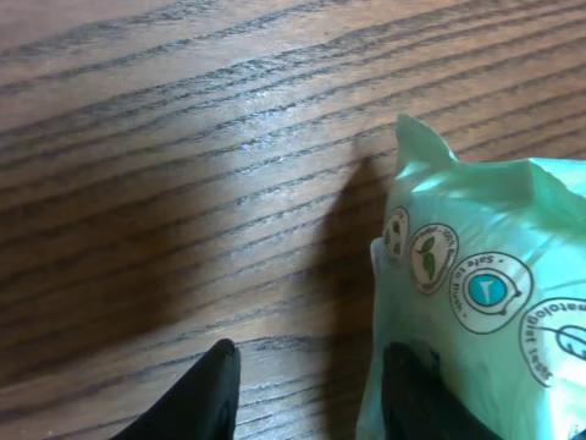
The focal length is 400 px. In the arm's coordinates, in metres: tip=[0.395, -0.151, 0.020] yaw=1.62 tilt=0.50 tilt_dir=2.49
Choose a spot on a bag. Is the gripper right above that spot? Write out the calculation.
Bag: at (538, 295)
Going straight down, the gripper lands at: (280, 324)
Gap right in the image ≈ 0.028 m
Gap up in the image ≈ 0.024 m
Image right, in the arm's axes = (cos(yaw), sin(yaw)) = (cos(1.62), sin(1.62)) = (-0.049, 0.999)
Image up, in the arm's axes = (-sin(yaw), cos(yaw)) = (-0.999, -0.049)
Move = gap right × image right + gap up × image up = 0.028 × (-0.049, 0.999) + 0.024 × (-0.999, -0.049) = (-0.025, 0.027) m
Target = tip + move = (0.395, -0.151) + (-0.025, 0.027) = (0.370, -0.124) m
Distance to move = √((-0.025)² + 0.027²) = 0.037 m
Lined up (within 0.02 m)? 0.037 ≥ 0.02, so no
